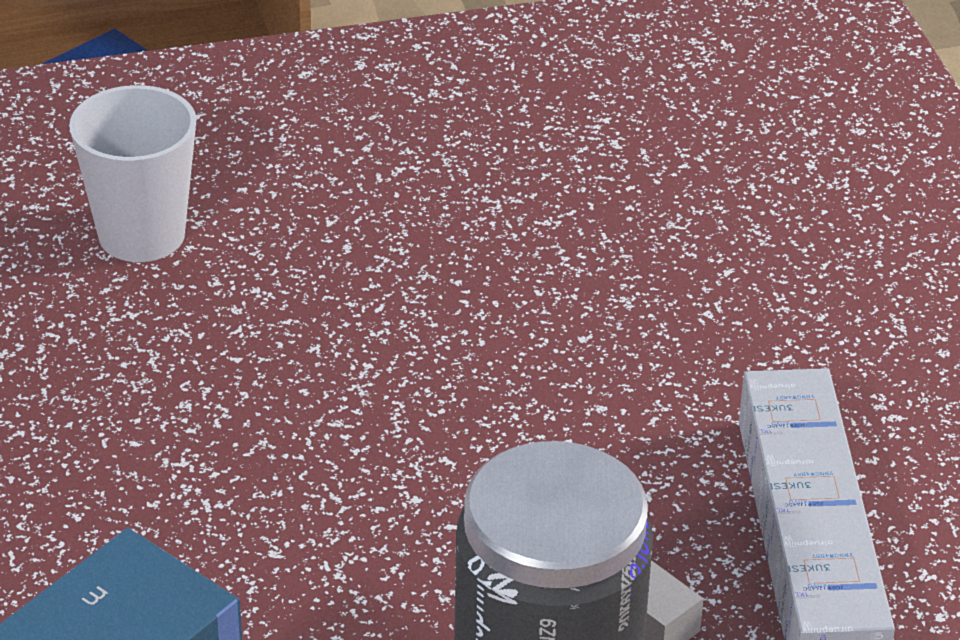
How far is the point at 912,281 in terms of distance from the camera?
4.997 feet

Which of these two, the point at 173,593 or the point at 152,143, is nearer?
the point at 173,593

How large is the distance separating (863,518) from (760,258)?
24.4 centimetres

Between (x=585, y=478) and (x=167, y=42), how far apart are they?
1914 millimetres

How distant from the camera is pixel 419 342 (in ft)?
4.847

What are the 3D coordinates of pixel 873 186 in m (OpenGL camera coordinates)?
(0.223, 0.076, -1.587)

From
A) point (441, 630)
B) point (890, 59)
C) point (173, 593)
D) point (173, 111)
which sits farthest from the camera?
point (890, 59)

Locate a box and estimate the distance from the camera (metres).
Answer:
[811,509], 1.334 metres

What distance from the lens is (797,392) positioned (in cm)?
139.8

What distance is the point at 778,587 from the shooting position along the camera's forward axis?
1.330 m

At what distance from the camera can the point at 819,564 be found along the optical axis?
1.306m

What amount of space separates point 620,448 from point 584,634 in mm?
264

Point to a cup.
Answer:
(136, 168)

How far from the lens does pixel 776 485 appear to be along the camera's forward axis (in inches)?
53.01

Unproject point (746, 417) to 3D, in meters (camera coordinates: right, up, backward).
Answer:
(0.134, -0.049, -1.408)

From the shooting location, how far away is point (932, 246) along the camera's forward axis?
1.547 m

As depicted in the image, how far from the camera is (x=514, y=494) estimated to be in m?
1.170

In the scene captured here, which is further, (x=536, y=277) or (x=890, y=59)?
(x=890, y=59)

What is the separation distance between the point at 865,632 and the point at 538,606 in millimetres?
199
